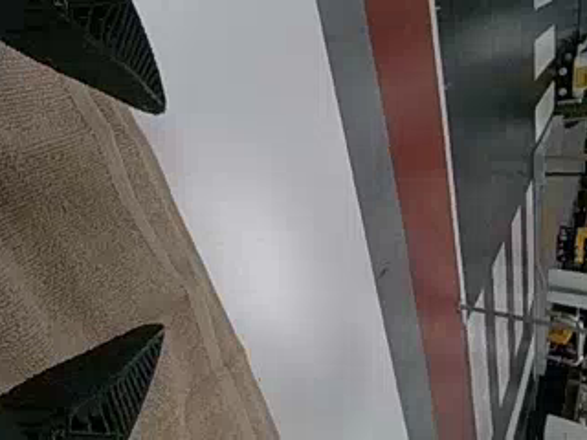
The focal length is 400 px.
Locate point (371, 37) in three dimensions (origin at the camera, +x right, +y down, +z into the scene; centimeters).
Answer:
(39.8, -92.8, 198.3)

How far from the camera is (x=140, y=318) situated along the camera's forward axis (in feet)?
0.806

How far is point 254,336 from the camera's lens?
0.345 m

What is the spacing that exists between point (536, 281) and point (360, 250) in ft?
23.819

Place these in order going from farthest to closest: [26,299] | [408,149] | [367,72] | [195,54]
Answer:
[408,149] > [367,72] > [195,54] > [26,299]

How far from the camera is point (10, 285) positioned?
0.196m

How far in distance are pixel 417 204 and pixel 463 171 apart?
3.063ft

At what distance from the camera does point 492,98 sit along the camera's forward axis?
12.337ft

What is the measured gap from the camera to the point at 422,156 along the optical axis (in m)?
2.561

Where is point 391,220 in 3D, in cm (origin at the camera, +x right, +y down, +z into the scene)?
(57.8, 0.5, 229.5)

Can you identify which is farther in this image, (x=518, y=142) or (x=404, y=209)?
(x=518, y=142)

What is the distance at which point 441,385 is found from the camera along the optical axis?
3.207 metres

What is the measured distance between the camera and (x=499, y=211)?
4.266m

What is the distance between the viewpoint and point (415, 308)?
2.657 meters

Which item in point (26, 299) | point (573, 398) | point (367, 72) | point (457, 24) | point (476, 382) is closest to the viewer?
point (26, 299)

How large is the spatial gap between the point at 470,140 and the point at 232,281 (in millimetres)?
3461

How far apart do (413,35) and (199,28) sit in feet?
7.960

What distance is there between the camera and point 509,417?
5.376m

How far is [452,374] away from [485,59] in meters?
2.876

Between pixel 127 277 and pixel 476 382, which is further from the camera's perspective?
pixel 476 382

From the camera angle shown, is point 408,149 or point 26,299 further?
point 408,149

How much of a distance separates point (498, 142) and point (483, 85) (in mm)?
802

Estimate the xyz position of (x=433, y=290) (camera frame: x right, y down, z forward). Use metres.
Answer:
(1.051, 0.529, 2.896)
